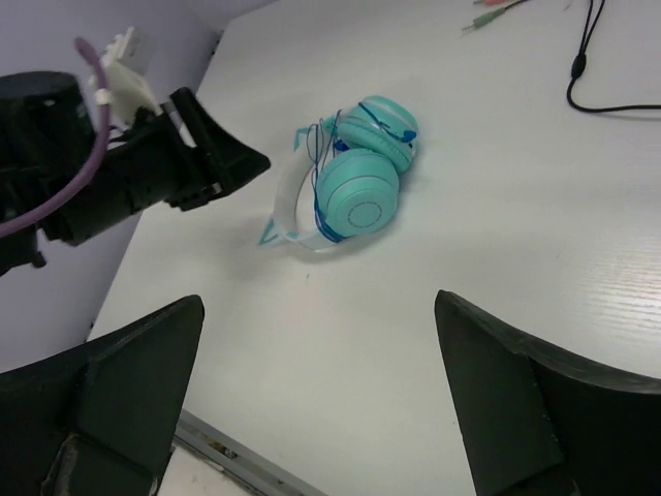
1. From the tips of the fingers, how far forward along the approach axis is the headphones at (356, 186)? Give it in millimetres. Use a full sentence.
Depth-wise, along the approach, the headphones at (356, 186) lies in front of the fingers by 204 mm.
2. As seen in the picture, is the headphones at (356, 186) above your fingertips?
Yes.
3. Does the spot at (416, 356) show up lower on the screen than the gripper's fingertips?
Yes.
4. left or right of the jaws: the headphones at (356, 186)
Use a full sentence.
To line up with the headphones at (356, 186), the gripper must shift right.
